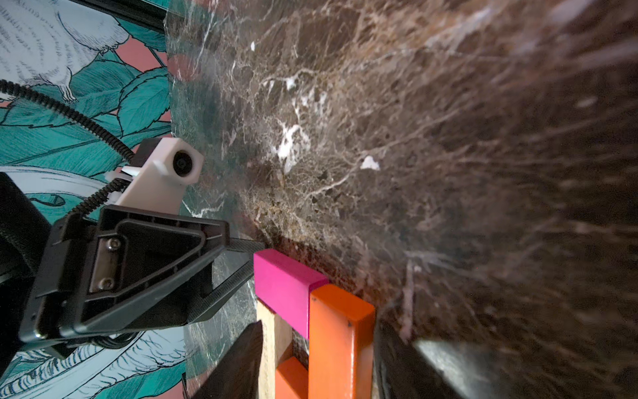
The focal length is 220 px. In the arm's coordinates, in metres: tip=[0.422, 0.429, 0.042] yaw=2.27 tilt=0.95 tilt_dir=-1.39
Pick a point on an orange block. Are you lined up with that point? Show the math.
Orange block: at (339, 332)
Spot straight below the gripper: (329, 326)
Offset right in the picture ≈ 0.005 m
Offset up in the picture ≈ 0.000 m
Picture right, in the arm's axes = (cos(yaw), sin(yaw)) = (cos(2.27), sin(2.27)) = (-0.644, 0.765)
Picture up, in the arm's axes = (-sin(yaw), cos(yaw)) = (-0.765, -0.644)
Move = offset right * picture right + offset up * picture up = 0.005 * (-0.644, 0.765) + 0.000 * (-0.765, -0.644) = (-0.003, 0.004) m
Target = tip + move = (0.422, 0.429) + (-0.003, 0.004) = (0.419, 0.433) m
Length of the move = sqrt((-0.003)^2 + 0.004^2) = 0.005 m
Lined up (within 0.02 m)? 0.005 < 0.02, so yes
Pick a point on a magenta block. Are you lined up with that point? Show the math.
Magenta block: at (286, 286)
Spot straight below the gripper: (329, 326)
Offset right in the picture ≈ -0.034 m
Offset up in the picture ≈ 0.006 m
Picture right, in the arm's axes = (cos(yaw), sin(yaw)) = (cos(2.27), sin(2.27)) = (-0.644, 0.765)
Picture up, in the arm's axes = (-sin(yaw), cos(yaw)) = (-0.765, -0.644)
Move = offset right * picture right + offset up * picture up = -0.034 * (-0.644, 0.765) + 0.006 * (-0.765, -0.644) = (0.017, -0.030) m
Target = tip + move = (0.422, 0.429) + (0.017, -0.030) = (0.439, 0.399) m
Length of the move = sqrt(0.017^2 + (-0.030)^2) = 0.034 m
Lined up (within 0.02 m)? 0.034 >= 0.02, so no
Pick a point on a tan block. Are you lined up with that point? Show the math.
Tan block: at (272, 338)
Spot straight below the gripper: (329, 326)
Offset right in the picture ≈ -0.054 m
Offset up in the picture ≈ -0.032 m
Picture right, in the arm's axes = (cos(yaw), sin(yaw)) = (cos(2.27), sin(2.27)) = (-0.644, 0.765)
Picture up, in the arm's axes = (-sin(yaw), cos(yaw)) = (-0.765, -0.644)
Move = offset right * picture right + offset up * picture up = -0.054 * (-0.644, 0.765) + (-0.032) * (-0.765, -0.644) = (0.059, -0.021) m
Target = tip + move = (0.422, 0.429) + (0.059, -0.021) = (0.481, 0.408) m
Length of the move = sqrt(0.059^2 + (-0.021)^2) = 0.063 m
Lined up (within 0.02 m)? 0.063 >= 0.02, so no
